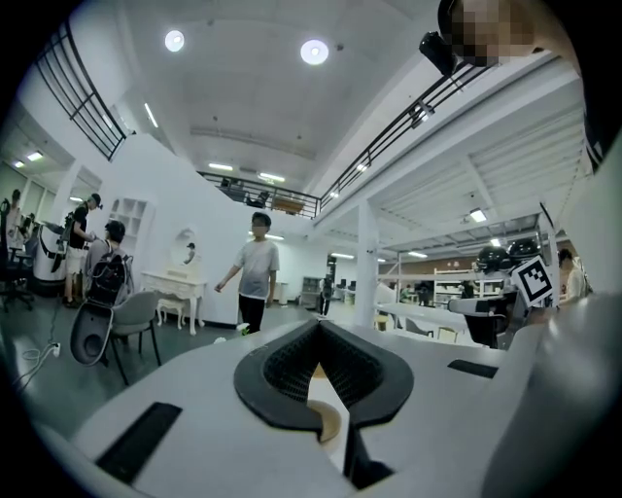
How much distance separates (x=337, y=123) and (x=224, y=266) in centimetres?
469.2

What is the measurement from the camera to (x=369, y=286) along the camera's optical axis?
79.35 inches

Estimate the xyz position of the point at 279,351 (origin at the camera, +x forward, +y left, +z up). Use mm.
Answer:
(64, 18, -52)

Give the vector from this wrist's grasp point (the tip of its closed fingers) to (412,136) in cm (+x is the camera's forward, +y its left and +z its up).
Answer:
(119.3, -114.1, 137.5)

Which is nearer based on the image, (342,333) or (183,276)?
(342,333)

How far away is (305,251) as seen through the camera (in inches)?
199.57

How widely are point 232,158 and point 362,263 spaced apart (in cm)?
616.2

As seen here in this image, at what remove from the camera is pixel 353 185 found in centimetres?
251.6

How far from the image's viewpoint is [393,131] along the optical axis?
1.982 m

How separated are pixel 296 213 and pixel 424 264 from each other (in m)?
5.007

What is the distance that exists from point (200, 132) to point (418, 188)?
668.7cm

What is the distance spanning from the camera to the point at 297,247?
498.3cm

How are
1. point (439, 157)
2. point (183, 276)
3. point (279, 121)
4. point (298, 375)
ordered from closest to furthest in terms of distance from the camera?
point (298, 375)
point (439, 157)
point (183, 276)
point (279, 121)

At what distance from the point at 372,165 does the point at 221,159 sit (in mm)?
5982

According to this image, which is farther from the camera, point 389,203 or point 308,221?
point 308,221

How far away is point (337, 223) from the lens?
3.491 m

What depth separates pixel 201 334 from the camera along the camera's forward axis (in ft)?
5.243

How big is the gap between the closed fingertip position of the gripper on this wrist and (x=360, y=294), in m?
2.178

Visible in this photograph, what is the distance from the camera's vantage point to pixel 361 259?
7.229 feet

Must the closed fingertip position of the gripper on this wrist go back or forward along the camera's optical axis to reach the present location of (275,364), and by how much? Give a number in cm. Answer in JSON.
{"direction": "back", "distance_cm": 5.0}

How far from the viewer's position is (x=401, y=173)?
158.6 centimetres

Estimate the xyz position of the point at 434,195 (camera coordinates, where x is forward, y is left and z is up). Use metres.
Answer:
(2.110, -2.119, 0.924)

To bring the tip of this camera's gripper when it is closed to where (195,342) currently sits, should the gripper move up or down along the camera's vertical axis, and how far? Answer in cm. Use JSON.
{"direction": "down", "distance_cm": 113.5}

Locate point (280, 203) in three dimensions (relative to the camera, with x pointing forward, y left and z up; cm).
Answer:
(430.2, 107.0, 134.5)

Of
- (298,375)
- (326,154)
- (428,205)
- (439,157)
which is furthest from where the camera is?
(326,154)

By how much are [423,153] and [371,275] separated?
172.4 centimetres

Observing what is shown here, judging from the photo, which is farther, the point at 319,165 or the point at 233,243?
the point at 319,165
